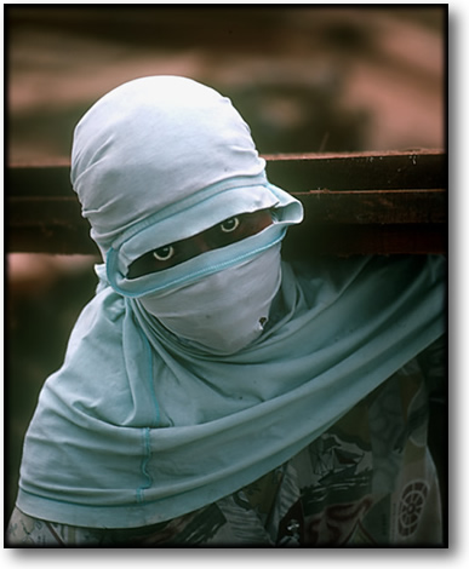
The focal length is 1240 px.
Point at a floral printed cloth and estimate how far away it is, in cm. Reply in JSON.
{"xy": [313, 487], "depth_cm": 146.1}
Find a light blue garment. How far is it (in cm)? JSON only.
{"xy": [177, 390], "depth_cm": 143.3}
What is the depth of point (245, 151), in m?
1.320
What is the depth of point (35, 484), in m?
1.448
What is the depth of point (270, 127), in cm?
156.6
